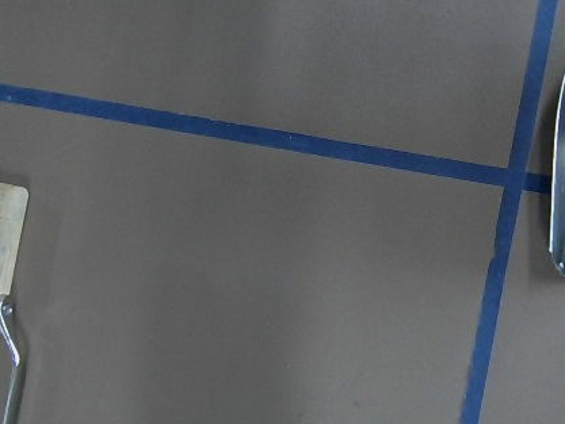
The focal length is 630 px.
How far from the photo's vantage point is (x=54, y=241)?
36.0 cm

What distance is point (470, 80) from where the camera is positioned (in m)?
0.343

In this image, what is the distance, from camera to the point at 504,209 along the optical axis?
339 mm

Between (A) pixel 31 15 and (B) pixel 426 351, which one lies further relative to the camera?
(A) pixel 31 15

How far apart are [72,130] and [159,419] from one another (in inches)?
6.67

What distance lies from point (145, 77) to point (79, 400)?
18.5cm

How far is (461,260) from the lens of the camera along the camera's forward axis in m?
0.339

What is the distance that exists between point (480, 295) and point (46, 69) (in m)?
0.273

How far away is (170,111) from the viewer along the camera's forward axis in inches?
14.09

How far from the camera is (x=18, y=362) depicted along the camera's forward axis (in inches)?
13.94

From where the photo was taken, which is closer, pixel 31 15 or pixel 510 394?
pixel 510 394

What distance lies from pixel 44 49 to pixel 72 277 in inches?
5.09

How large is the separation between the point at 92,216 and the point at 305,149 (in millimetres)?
125

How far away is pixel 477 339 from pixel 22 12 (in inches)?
12.34

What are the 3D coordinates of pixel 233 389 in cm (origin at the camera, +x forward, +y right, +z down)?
(34.7, -2.7, 9.9)

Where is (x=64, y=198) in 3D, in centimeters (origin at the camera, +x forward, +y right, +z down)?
(36.1, -12.2, -0.7)

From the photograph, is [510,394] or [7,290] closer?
[510,394]

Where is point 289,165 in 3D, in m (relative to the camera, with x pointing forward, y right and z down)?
(0.350, 0.004, -0.025)

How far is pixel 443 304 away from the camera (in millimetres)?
339

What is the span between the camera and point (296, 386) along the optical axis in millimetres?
344

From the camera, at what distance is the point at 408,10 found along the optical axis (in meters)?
0.348
